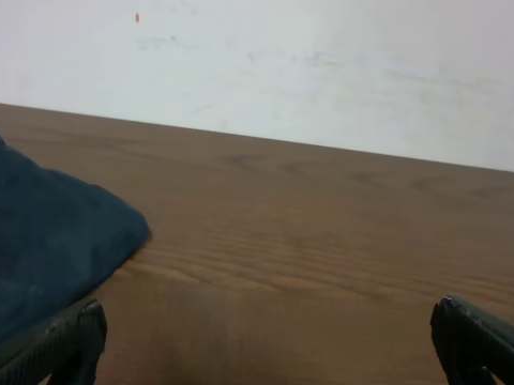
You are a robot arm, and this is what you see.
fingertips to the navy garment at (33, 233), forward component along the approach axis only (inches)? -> around 6.6 in
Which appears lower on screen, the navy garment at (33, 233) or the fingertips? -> the fingertips
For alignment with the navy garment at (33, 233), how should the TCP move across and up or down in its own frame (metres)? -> 0.195 m left, then 0.083 m down
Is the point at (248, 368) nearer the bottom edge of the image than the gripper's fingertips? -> yes
